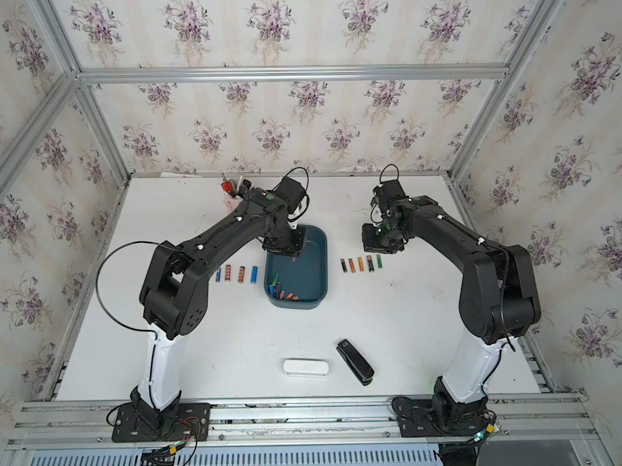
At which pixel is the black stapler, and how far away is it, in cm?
(361, 368), 78.6 cm
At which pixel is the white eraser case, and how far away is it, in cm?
(289, 366), 79.8 cm
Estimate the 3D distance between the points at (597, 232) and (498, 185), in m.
0.333
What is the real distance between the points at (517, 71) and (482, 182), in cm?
35.0
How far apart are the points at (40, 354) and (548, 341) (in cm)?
125.7
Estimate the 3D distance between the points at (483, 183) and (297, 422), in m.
0.915
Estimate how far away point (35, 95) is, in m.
0.830
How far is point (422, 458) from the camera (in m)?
0.712
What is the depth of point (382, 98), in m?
1.070
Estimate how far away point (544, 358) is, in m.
0.884
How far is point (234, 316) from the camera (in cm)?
96.2
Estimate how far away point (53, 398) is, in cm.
79.9
